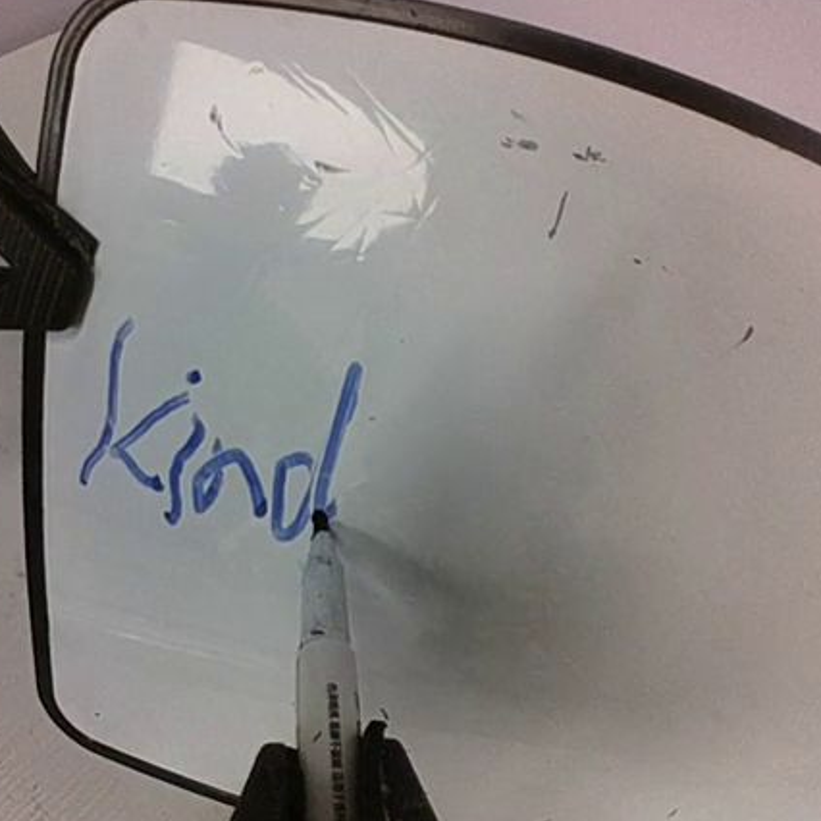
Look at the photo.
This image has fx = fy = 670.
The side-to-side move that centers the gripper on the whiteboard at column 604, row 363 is 4.6 centimeters right.
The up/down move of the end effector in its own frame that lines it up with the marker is 1.3 centimeters up.
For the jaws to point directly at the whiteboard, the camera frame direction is up.
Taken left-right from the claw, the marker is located 0.2 centimeters left.
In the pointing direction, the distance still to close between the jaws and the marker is 1.3 centimeters.
